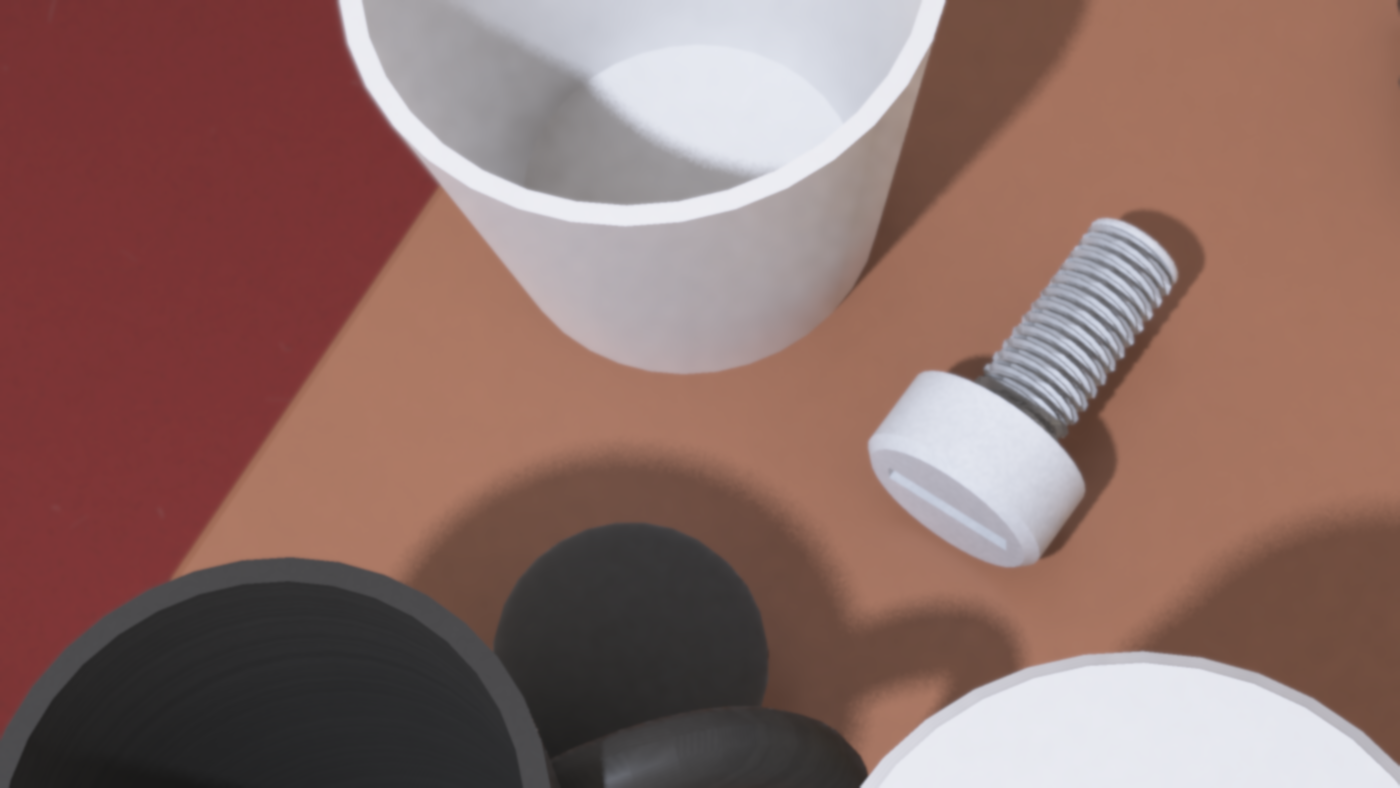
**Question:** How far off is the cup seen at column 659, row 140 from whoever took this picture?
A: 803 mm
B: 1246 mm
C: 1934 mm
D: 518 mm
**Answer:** D

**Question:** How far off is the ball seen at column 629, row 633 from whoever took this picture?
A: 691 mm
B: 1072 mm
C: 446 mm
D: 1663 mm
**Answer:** C

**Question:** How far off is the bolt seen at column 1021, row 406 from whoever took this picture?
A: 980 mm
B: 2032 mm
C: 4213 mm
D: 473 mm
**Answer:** D

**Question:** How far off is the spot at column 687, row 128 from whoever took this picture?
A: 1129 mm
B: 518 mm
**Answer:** B

